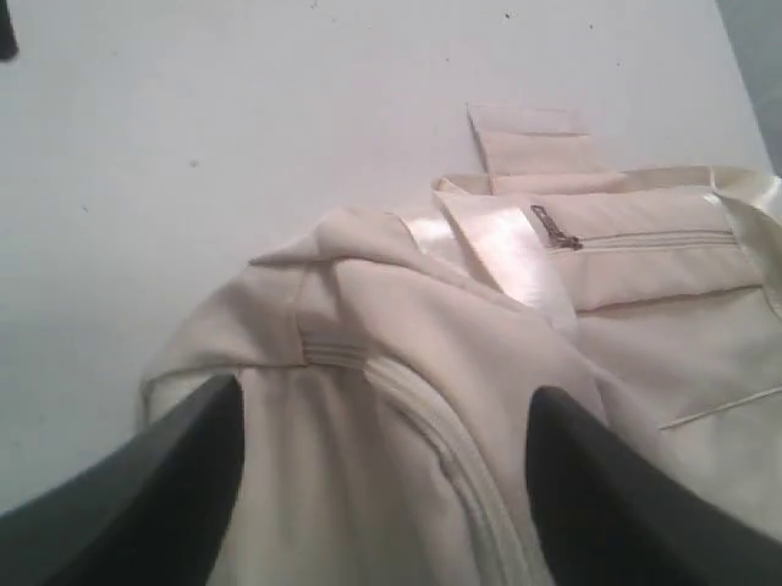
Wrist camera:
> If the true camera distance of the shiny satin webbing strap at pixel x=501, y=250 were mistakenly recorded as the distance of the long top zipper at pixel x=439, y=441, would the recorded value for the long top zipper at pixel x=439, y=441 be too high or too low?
too high
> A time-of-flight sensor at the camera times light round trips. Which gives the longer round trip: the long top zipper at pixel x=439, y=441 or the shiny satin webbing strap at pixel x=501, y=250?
the shiny satin webbing strap
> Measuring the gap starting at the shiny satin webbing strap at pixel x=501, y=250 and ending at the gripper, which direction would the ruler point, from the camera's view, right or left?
left
